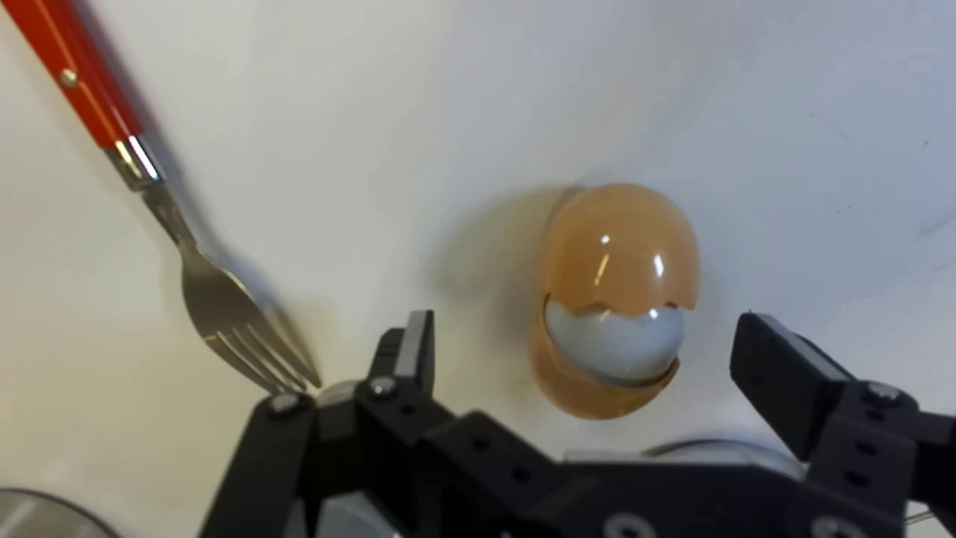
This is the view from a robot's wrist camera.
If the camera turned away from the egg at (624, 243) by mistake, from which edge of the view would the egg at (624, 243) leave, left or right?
Right
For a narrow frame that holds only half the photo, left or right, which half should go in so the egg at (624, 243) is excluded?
Left
